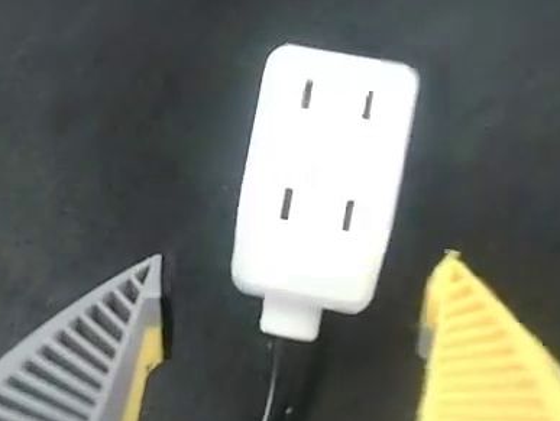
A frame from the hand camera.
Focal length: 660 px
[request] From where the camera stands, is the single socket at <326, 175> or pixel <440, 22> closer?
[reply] The nearer one is the single socket at <326, 175>.
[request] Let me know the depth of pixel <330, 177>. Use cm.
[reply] I'd say 12.1 cm.
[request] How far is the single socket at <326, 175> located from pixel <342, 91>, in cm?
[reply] The distance is about 1.5 cm.
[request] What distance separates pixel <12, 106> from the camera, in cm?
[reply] It's about 14.8 cm away.
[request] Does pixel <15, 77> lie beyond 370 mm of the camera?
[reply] No
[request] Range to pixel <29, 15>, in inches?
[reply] Maybe 5.8 in.
